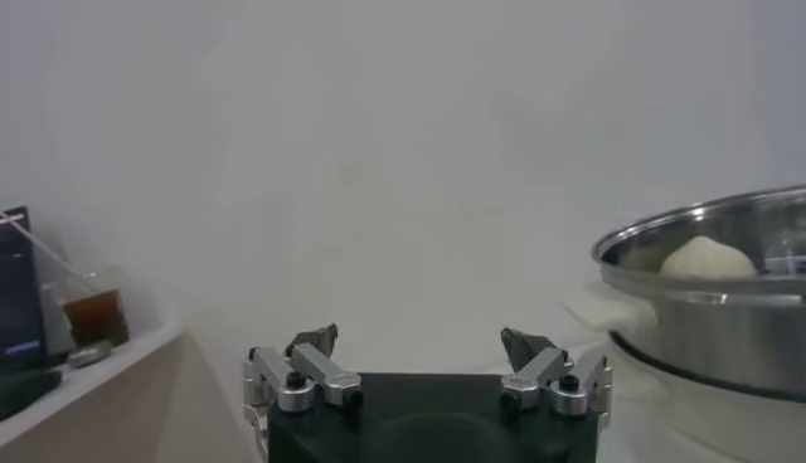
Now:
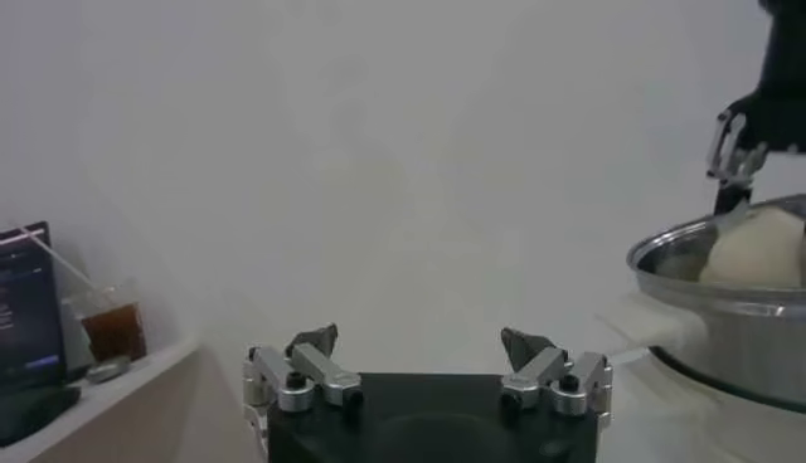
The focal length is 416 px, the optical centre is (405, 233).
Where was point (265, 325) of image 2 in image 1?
[247, 312]
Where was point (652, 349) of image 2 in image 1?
[611, 334]
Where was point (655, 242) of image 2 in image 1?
[620, 235]
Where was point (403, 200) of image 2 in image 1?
[385, 191]
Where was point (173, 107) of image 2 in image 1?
[156, 94]
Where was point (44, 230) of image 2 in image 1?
[24, 215]
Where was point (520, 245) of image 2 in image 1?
[498, 237]
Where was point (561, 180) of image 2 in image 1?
[538, 174]
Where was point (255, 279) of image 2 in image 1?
[237, 267]
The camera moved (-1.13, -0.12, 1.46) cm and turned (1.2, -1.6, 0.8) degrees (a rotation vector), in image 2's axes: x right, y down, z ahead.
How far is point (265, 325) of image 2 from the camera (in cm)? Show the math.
Match in image 1: (247, 312)
Lens distortion: small
With the camera's turn undone = (247, 312) rotated by (-1.2, 1.6, -0.8) degrees = (261, 322)
Disparity in x = 261 − 265 = -4 px, too small to triangulate
Estimated depth ≈ 67.8 cm
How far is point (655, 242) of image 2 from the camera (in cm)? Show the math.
Match in image 1: (620, 235)
Lens distortion: small
With the camera's turn undone = (620, 235) rotated by (-1.2, 1.6, -0.8) degrees = (635, 241)
Disparity in x = 635 − 655 = -20 px
Pixels from centre = 635 − 405 = 230 px
Depth = (focal length × move right − pixels from centre × move ahead) / disparity = (416 × (-1.13) − 230 × 1.46) / (-20) = (-470.08 − 335.8) / (-20) = -805.88 / (-20) = 40.3 cm
